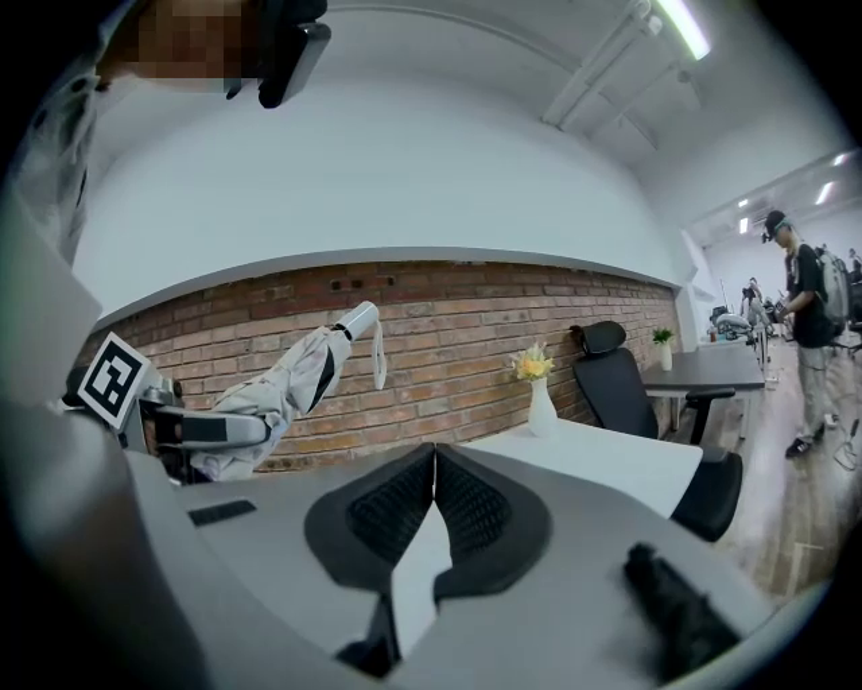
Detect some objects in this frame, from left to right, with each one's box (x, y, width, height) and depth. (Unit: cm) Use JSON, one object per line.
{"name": "yellow flower bouquet", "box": [510, 342, 44, 39], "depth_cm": 60.6}
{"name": "white vase", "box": [528, 377, 30, 60], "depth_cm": 63.3}

